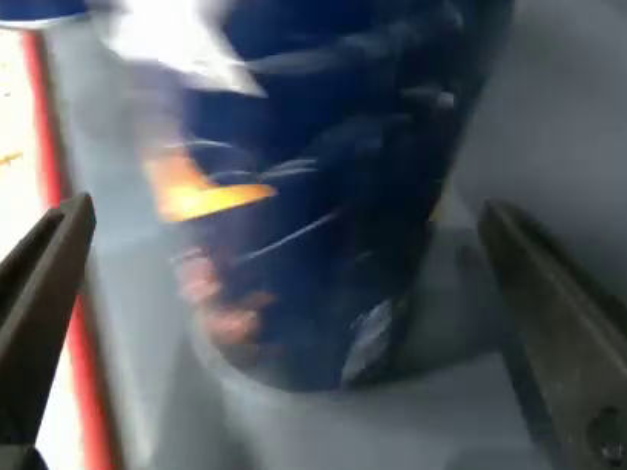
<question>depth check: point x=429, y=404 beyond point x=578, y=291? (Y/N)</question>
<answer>Y</answer>
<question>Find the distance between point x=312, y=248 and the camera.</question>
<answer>3.7 inches</answer>
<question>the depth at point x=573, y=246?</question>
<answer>7.5 inches</answer>
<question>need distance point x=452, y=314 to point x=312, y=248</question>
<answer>3.8 inches</answer>
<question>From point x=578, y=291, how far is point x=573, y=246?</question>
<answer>4.1 inches</answer>
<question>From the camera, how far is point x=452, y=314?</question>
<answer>6.9 inches</answer>
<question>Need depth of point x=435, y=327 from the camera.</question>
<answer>6.8 inches</answer>
